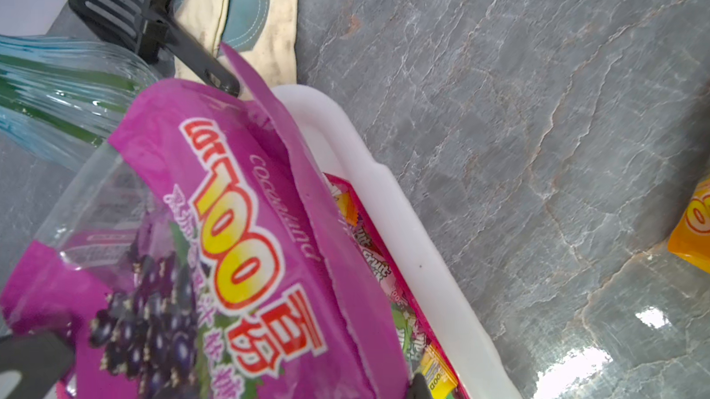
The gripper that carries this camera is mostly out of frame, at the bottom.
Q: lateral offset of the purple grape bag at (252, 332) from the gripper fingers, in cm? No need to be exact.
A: Should be 4 centimetres left.
